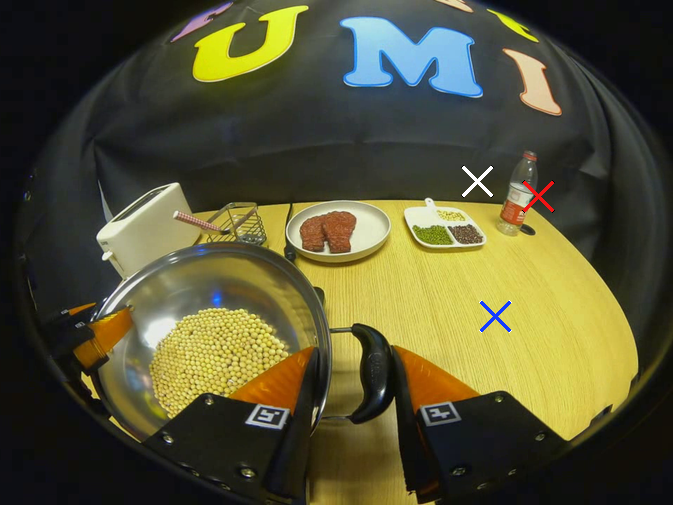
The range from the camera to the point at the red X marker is 493 mm.
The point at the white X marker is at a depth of 522 mm.
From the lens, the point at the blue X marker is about 262 mm away.
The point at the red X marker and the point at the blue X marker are 579 mm apart.
